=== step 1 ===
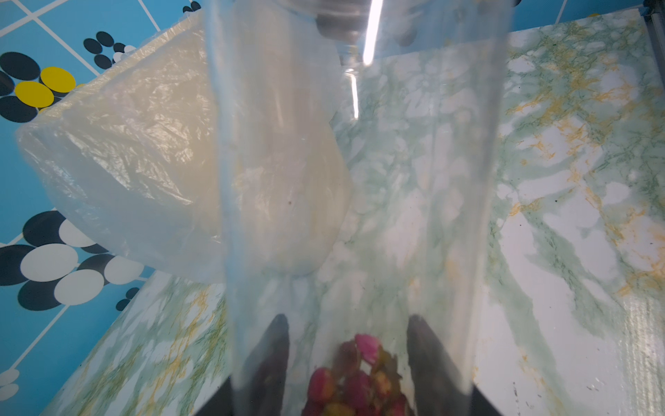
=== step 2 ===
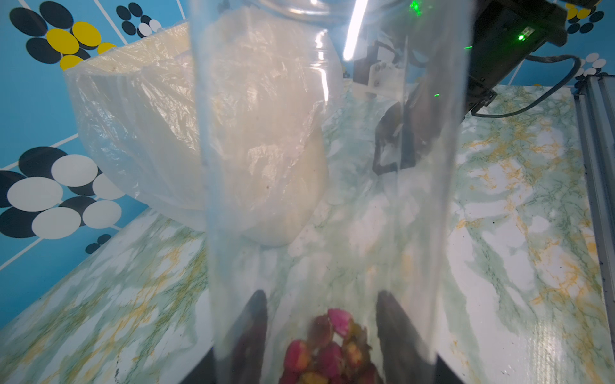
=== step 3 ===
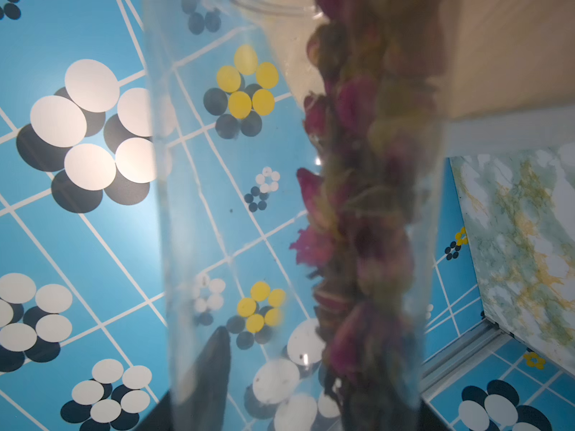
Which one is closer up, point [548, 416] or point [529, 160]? point [529, 160]
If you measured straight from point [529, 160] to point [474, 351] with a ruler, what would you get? 401 millimeters
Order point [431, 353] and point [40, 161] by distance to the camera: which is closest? point [40, 161]
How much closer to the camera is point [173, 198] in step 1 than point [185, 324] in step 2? 156 millimeters
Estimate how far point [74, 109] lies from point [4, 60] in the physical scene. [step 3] 73 millimeters
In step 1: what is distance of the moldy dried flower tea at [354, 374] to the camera 73 millimeters
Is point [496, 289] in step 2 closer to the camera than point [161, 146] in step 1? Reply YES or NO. NO
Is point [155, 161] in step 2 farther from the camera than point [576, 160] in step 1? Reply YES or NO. NO
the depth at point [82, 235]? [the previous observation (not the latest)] 420 millimeters
